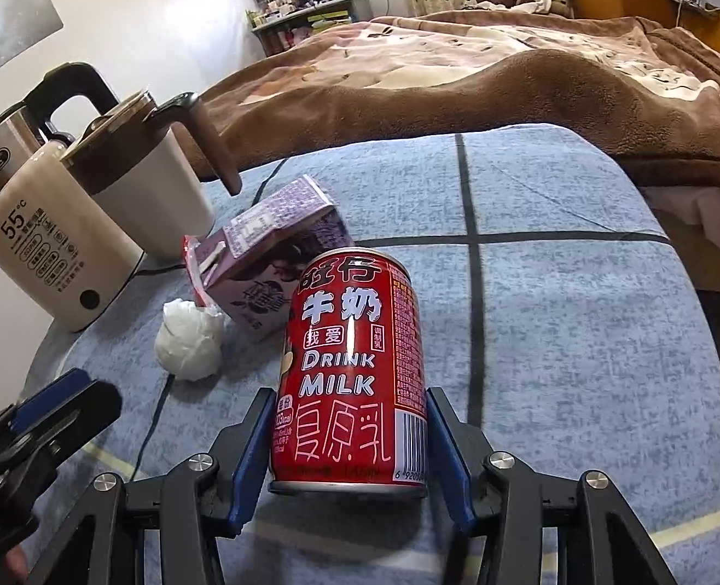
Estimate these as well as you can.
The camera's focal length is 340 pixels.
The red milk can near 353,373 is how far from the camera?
approximately 9.2 centimeters
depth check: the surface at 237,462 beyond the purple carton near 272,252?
no
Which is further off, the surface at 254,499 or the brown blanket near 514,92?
the brown blanket near 514,92
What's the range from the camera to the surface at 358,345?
approximately 9.8 centimeters
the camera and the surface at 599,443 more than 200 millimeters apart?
no
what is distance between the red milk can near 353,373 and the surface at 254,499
approximately 4.6 centimeters
